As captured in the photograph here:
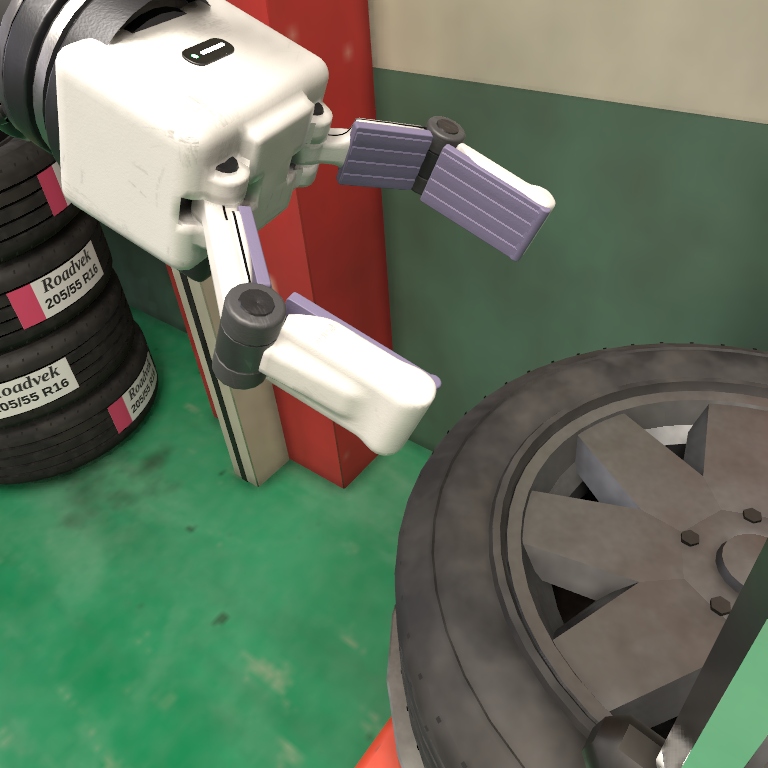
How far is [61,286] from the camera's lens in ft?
5.071

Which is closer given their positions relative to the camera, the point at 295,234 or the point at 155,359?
the point at 295,234

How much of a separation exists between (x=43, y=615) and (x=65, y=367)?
1.884 ft

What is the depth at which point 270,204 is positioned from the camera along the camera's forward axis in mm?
219

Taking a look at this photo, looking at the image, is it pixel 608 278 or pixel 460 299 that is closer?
pixel 608 278

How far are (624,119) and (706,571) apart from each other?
73.3 cm

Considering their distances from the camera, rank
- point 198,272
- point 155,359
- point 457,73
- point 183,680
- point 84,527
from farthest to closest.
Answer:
point 155,359 → point 84,527 → point 183,680 → point 457,73 → point 198,272

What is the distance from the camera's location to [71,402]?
1.679 metres

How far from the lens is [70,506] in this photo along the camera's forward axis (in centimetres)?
171.1

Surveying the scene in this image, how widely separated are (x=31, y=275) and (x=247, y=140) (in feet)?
4.925

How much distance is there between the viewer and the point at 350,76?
118.0 cm

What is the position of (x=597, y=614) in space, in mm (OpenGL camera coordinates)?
(158, -170, -489)

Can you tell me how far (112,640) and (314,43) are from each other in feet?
4.081

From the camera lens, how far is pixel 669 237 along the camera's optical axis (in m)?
1.054

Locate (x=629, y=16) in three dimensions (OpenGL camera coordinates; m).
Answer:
(0.340, 0.509, -0.918)

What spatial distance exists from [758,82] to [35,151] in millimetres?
1359

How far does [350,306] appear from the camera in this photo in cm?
142.9

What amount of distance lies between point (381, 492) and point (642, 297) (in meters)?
0.820

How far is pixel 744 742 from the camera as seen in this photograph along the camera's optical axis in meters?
0.256

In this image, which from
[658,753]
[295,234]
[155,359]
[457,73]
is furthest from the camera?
[155,359]

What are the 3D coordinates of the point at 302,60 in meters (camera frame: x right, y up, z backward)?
(-0.026, 0.102, -0.208)

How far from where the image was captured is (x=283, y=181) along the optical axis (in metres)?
0.218
